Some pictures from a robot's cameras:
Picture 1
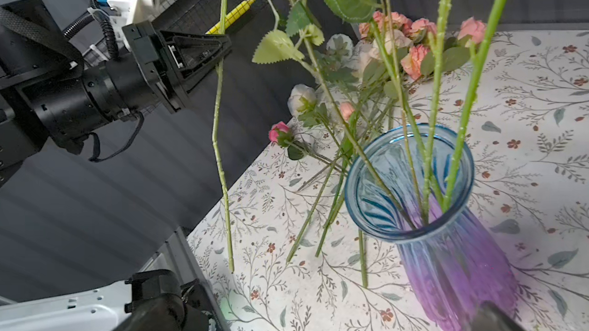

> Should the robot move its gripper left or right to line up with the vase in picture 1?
Right
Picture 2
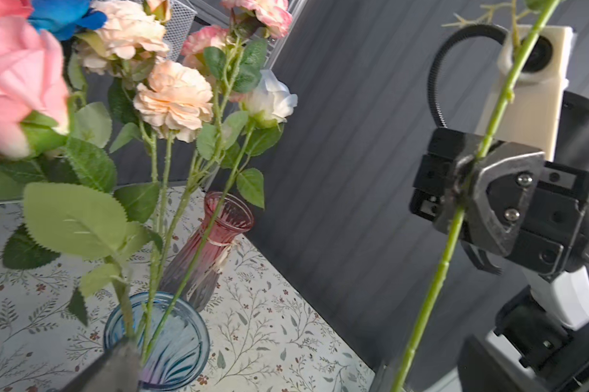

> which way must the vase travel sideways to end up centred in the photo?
Right
